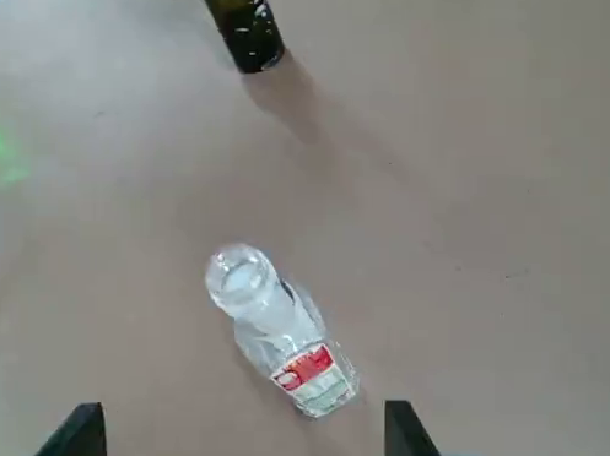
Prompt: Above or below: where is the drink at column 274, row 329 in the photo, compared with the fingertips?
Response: above

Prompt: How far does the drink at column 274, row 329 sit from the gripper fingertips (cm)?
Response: ~14.0cm

